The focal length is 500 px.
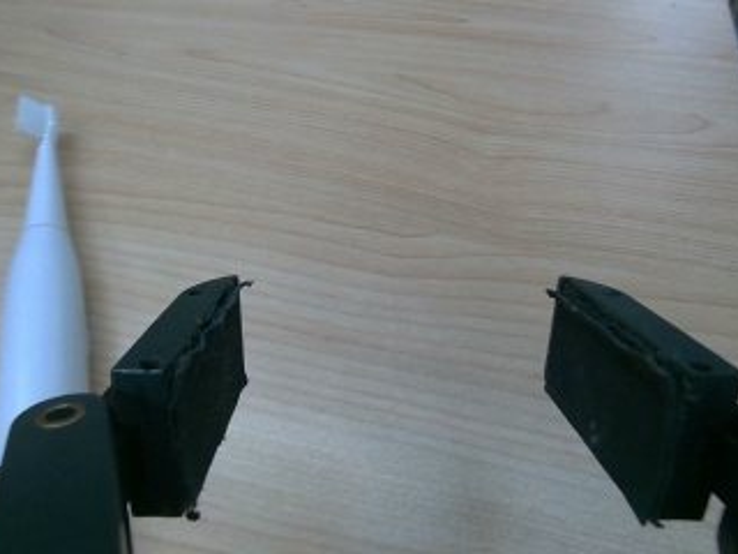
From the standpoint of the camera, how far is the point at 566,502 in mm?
140

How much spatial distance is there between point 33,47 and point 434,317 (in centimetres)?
27.2

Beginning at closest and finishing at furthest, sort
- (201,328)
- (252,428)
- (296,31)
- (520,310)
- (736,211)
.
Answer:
(201,328), (252,428), (520,310), (736,211), (296,31)

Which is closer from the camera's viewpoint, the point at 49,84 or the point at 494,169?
the point at 494,169

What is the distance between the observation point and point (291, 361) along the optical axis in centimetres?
16.4

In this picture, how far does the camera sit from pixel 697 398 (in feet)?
0.218

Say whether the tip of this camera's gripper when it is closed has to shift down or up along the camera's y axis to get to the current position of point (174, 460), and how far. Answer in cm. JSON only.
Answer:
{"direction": "down", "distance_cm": 1.9}

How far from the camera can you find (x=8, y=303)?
0.156m

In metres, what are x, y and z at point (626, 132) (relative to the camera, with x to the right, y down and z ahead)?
(0.112, -0.063, 0.222)

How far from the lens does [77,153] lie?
22.2cm

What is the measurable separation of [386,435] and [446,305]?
5.0 centimetres

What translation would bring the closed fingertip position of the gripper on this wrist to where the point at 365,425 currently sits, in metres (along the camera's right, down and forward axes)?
(-0.006, 0.039, 0.040)

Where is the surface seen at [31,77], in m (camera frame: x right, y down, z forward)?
(-0.178, -0.105, 0.256)

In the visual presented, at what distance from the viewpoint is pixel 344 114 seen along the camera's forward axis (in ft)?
0.764

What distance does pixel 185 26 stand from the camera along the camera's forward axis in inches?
10.98

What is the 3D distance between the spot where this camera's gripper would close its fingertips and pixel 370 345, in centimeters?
5.7

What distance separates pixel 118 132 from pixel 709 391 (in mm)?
244

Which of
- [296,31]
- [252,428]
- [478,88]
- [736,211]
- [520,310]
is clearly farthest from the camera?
[296,31]

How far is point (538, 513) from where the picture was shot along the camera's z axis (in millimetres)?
139

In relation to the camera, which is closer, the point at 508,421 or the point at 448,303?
the point at 508,421

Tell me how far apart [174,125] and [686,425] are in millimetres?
230

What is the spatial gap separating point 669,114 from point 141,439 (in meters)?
0.251

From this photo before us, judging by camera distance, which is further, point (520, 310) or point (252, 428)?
point (520, 310)

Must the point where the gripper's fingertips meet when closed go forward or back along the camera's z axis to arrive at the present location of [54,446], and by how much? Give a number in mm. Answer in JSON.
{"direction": "back", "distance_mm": 55}

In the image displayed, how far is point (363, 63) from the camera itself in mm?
254

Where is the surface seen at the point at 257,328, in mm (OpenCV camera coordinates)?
(-39, 18, 171)

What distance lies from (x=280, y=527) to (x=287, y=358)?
51 mm
